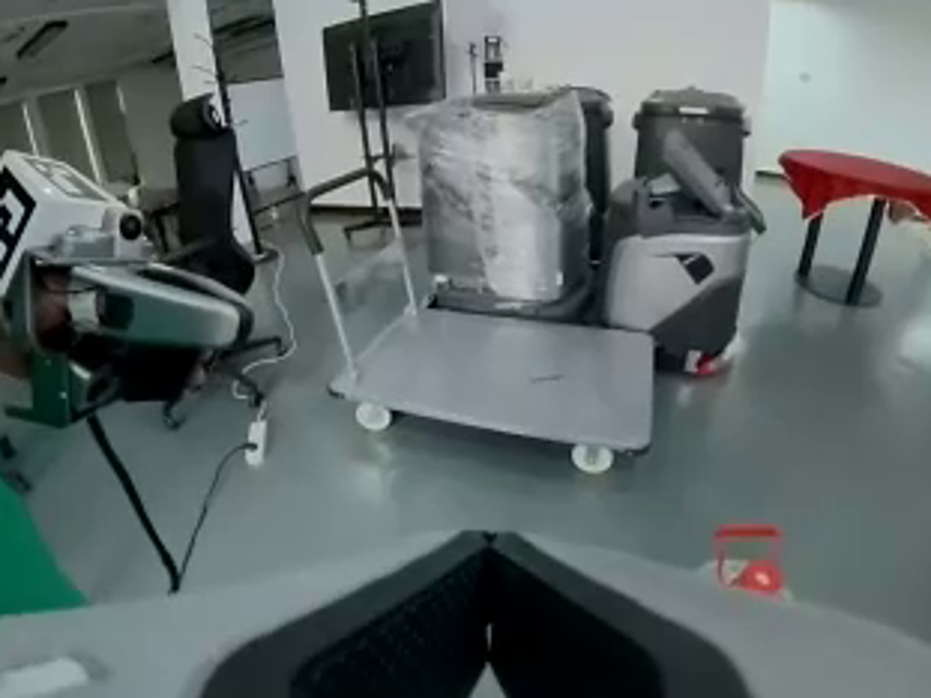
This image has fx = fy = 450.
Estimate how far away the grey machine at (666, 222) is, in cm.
163.1
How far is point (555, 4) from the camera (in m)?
2.660
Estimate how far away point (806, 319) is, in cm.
213.8
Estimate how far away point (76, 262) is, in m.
0.205
